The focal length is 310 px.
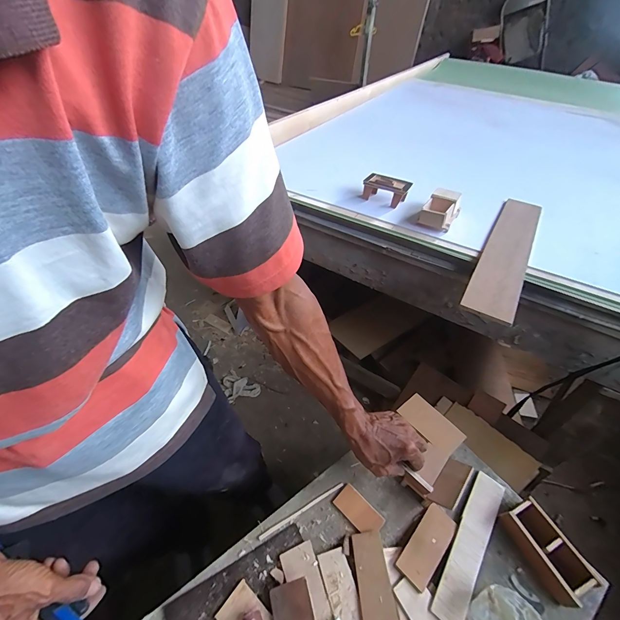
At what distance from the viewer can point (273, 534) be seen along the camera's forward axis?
45.6 cm

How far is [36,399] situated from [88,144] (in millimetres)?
175

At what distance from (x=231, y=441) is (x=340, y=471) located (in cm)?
19.0

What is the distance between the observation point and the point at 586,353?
65.3 cm

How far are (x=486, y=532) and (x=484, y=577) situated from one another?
0.177ft

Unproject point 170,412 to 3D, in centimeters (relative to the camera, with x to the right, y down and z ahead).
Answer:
(-17.1, 12.5, 38.4)

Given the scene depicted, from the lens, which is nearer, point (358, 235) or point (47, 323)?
point (47, 323)

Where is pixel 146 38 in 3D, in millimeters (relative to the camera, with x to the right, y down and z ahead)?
(-74, -123, 142)

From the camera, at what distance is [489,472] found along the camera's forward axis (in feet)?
1.724

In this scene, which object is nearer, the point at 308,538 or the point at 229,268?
the point at 229,268

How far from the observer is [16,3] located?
0.098m

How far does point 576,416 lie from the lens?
798 mm

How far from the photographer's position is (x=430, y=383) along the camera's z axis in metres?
1.016

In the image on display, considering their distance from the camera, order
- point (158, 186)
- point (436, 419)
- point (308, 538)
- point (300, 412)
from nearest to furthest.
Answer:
point (158, 186), point (308, 538), point (436, 419), point (300, 412)

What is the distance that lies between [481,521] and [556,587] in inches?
3.98

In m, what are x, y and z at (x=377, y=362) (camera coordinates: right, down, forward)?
(0.263, 0.206, 1.227)

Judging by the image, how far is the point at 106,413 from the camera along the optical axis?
0.314 m

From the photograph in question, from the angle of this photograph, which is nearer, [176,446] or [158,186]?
[158,186]

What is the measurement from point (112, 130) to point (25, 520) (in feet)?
1.372

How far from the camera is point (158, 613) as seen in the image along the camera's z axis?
1.292 feet

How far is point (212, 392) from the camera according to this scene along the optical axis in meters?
0.463

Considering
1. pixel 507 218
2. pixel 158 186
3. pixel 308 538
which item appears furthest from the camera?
pixel 507 218

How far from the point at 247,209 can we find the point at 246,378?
110.4 cm
